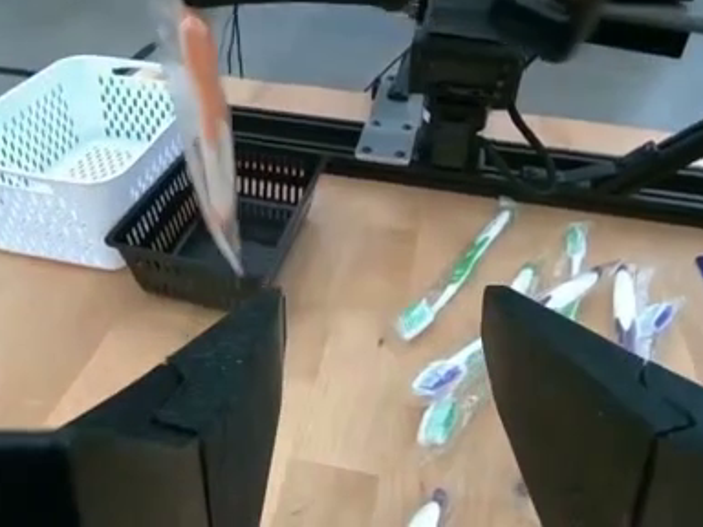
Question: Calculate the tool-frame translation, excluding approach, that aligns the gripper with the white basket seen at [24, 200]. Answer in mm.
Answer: Move the gripper 214 millimeters to the left and 78 millimeters down.

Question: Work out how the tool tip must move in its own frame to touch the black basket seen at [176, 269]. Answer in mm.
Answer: In the gripper's frame, the offset from the fingertips to the black basket seen at [176, 269] is 105 millimeters to the left, 113 millimeters down and 243 millimeters forward.

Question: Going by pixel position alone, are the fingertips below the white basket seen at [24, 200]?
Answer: Yes.

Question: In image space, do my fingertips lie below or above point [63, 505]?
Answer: In the picture, the fingertips are above point [63, 505].

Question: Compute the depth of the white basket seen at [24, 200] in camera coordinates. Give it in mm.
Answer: Close to 398 millimeters.

